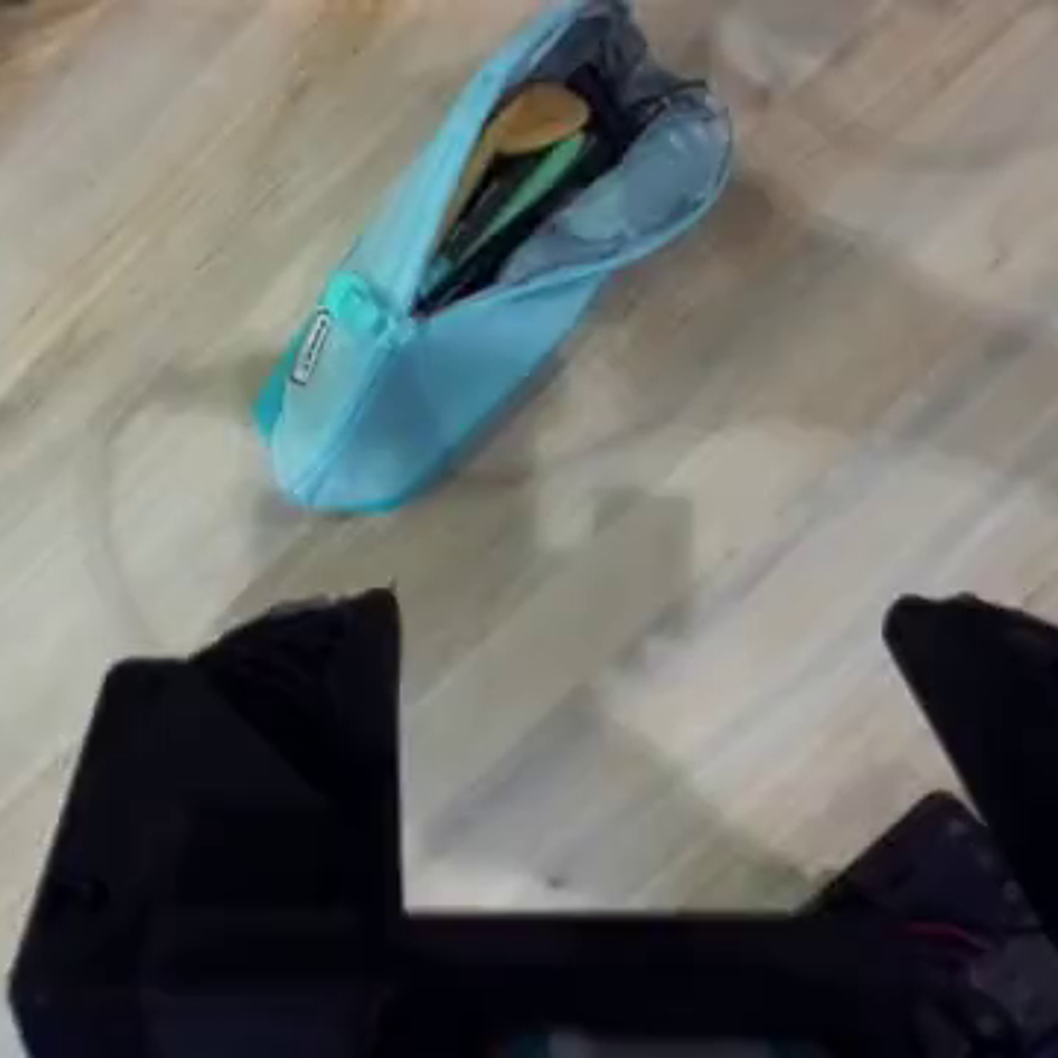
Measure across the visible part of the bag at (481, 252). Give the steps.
Real size ≈ 23.0 cm
Opposite edges: (270, 463), (663, 71)
Apparent size = √((663 - 270)² + (463 - 71)²) = 555 px
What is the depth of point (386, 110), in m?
0.476
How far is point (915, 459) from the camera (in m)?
0.494
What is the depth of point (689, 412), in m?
0.490
